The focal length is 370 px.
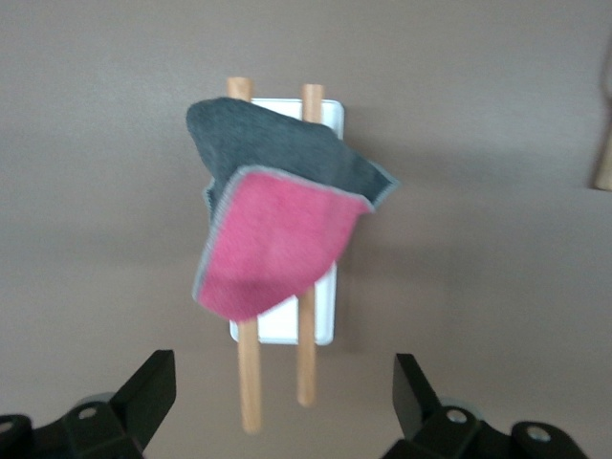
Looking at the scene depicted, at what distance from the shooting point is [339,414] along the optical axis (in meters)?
0.417

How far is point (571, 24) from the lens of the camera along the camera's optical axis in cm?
32.1

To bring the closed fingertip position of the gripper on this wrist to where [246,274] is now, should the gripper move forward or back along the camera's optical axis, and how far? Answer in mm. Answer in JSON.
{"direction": "forward", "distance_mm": 64}

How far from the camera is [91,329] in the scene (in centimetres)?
39.3

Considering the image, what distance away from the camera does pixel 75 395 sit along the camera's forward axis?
412 millimetres

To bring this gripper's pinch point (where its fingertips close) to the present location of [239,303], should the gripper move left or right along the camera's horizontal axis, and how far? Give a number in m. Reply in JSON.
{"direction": "left", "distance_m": 0.033}

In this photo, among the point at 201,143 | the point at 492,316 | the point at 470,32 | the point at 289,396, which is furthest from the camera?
the point at 289,396

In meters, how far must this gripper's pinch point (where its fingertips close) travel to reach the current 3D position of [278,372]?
0.258

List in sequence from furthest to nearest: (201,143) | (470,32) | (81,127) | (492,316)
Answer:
(492,316) > (81,127) > (470,32) > (201,143)

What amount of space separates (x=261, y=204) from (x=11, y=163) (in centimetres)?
29.3

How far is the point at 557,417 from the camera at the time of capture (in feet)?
1.364

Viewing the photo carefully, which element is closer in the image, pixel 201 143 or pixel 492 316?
pixel 201 143

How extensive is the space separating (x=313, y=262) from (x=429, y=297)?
0.609ft

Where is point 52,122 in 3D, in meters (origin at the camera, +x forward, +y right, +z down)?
(0.342, -0.240, -0.103)

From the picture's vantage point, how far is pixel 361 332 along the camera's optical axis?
392 millimetres

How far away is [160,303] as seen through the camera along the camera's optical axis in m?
0.386

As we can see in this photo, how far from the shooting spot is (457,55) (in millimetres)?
327

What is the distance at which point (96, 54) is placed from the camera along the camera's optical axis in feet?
1.077

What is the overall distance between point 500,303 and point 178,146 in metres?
0.359

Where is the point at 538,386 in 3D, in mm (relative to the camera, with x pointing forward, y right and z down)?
(407, 255, 170)

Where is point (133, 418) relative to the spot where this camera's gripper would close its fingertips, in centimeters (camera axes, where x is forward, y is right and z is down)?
(-4.8, -4.5, -0.4)

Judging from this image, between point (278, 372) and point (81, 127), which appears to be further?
point (278, 372)

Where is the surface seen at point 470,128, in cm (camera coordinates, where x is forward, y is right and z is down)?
(34.2, 15.0, -9.7)

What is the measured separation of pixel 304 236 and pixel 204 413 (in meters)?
0.294

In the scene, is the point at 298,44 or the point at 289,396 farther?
the point at 289,396

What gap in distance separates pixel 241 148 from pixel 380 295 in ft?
0.758
